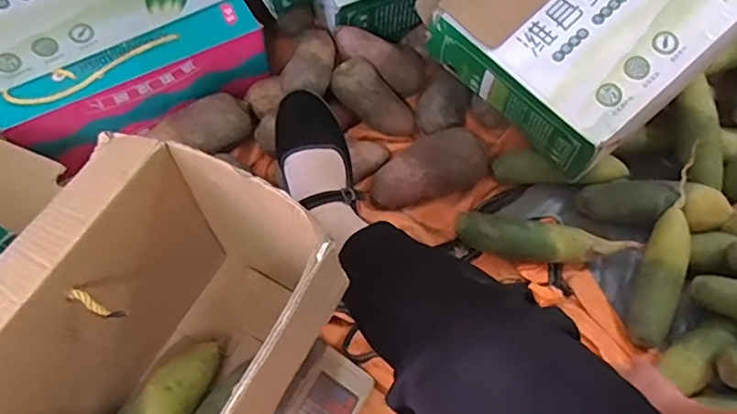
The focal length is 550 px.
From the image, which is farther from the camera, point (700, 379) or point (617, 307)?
point (617, 307)

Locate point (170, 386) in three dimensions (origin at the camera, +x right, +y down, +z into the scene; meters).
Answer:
(-0.191, 0.173, 0.527)

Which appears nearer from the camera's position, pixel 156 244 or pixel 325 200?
pixel 156 244

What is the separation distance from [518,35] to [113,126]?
52.3 centimetres

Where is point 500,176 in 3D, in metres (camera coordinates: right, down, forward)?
(0.186, -0.043, 0.775)

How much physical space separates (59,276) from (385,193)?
0.456 m

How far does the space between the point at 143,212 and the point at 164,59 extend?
369 millimetres

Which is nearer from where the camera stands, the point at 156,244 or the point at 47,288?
the point at 47,288

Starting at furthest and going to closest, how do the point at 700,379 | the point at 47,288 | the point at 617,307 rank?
1. the point at 617,307
2. the point at 700,379
3. the point at 47,288

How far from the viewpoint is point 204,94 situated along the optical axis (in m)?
0.765

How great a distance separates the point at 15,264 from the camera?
36.9 centimetres

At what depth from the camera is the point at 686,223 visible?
70.8cm

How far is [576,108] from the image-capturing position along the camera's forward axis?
0.617 meters

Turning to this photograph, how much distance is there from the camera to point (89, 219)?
356 millimetres

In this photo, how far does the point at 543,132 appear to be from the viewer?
0.669 meters

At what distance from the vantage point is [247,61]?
0.764 m

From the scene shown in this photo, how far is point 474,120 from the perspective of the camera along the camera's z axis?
0.830m

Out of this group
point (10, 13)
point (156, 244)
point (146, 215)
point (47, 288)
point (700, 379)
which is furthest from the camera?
point (700, 379)

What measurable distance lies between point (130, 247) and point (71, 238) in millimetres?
66

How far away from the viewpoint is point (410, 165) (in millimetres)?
735

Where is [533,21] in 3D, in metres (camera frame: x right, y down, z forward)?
(0.195, -0.220, 0.650)

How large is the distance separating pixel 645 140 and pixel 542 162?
167 millimetres

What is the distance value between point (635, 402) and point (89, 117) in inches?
26.14
